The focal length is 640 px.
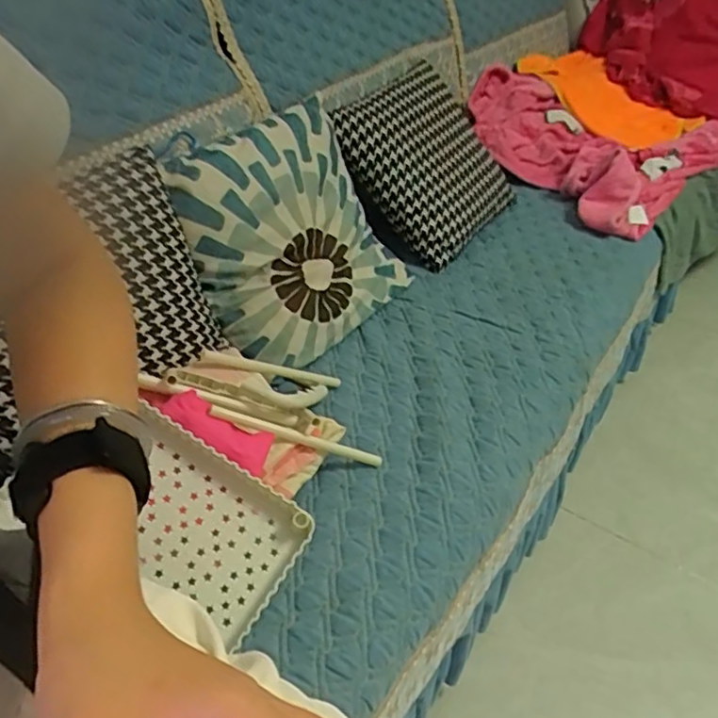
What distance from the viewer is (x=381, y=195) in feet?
3.922

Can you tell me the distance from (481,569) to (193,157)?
672 millimetres

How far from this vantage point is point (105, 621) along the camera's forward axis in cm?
23.4

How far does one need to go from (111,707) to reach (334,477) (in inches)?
24.19

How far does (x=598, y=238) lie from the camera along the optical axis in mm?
1273

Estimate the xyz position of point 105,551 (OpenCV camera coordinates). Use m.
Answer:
(-0.105, 0.080, 0.266)

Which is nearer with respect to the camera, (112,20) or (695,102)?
(112,20)

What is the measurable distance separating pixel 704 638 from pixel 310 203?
3.230 ft

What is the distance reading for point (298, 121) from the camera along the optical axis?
1044 millimetres

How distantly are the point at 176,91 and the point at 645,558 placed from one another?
114.3cm

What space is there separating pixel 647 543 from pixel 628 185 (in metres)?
0.734

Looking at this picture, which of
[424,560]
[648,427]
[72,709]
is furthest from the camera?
[648,427]

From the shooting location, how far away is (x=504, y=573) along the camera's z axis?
98.5 cm

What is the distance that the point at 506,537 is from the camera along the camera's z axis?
838 millimetres

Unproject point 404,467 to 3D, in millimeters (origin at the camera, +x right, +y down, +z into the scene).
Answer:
(59, 141, 831)

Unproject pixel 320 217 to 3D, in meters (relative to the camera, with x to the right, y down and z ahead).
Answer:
(-0.061, -0.225, 1.021)

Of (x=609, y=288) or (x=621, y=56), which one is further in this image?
(x=621, y=56)

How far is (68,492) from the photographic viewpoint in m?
0.275

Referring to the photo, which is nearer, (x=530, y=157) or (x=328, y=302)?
(x=328, y=302)

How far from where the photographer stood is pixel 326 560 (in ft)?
2.354

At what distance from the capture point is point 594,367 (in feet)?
3.533

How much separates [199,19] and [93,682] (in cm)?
104.1

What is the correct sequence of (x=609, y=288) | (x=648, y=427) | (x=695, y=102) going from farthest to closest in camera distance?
1. (x=695, y=102)
2. (x=648, y=427)
3. (x=609, y=288)
